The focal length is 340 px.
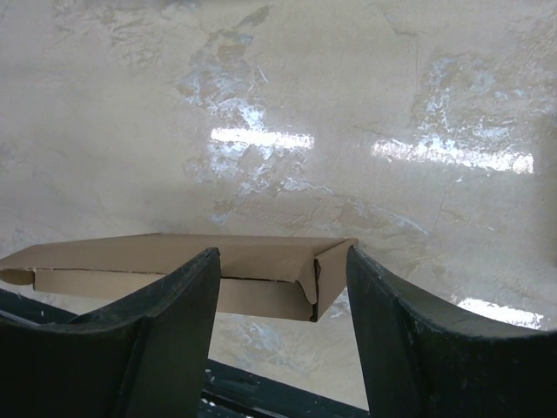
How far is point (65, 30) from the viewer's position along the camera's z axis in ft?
1.27

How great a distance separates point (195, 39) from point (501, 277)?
0.34 meters

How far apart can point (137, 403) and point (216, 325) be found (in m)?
0.28

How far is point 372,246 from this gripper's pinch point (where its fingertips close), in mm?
151

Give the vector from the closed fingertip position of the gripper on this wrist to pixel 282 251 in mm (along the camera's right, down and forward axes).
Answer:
(0, 0, 20)

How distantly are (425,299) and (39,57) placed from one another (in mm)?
501

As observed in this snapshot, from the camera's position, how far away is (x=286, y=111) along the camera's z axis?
0.990ft

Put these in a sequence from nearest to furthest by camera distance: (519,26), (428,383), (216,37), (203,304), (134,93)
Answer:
(428,383), (203,304), (519,26), (216,37), (134,93)

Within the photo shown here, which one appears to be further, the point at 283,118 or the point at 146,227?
the point at 146,227

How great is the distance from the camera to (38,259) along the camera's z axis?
8.25 inches

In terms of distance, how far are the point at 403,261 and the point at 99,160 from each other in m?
0.33

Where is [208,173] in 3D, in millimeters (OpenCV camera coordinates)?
(-74, -39, 331)

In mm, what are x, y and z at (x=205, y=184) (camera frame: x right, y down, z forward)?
(-77, -29, 333)

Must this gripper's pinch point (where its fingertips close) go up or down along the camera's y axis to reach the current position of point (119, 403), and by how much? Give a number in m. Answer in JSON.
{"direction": "down", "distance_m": 0.018}

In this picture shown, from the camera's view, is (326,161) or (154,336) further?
(326,161)

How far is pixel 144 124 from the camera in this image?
35.5 cm

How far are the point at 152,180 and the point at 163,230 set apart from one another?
0.05 meters

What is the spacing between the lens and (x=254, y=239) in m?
0.30

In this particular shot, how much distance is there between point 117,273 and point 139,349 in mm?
124

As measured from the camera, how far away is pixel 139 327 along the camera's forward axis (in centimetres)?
6.8

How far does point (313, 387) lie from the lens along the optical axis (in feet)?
1.00

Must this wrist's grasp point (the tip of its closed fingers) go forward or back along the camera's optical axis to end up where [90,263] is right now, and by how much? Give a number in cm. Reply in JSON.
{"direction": "forward", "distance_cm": 4.2}

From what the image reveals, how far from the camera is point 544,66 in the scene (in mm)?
237

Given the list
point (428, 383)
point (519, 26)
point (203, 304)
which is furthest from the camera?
point (519, 26)

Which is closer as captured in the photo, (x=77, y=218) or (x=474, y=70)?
(x=474, y=70)

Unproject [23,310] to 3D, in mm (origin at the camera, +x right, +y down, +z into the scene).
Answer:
(-334, 122, 431)

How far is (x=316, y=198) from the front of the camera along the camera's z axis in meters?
0.30
